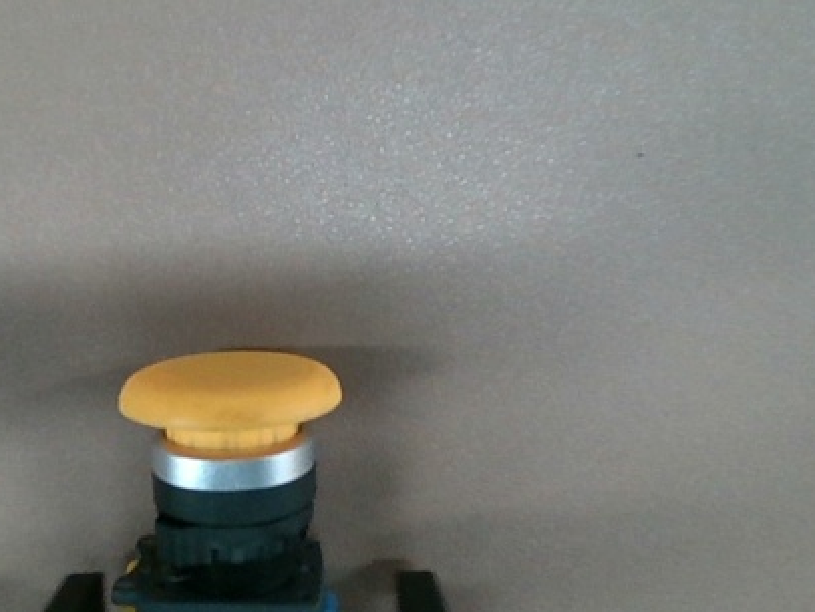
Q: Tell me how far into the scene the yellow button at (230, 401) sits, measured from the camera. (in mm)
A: About 132 millimeters.
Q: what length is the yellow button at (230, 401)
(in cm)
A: Estimated 3.8 centimeters.
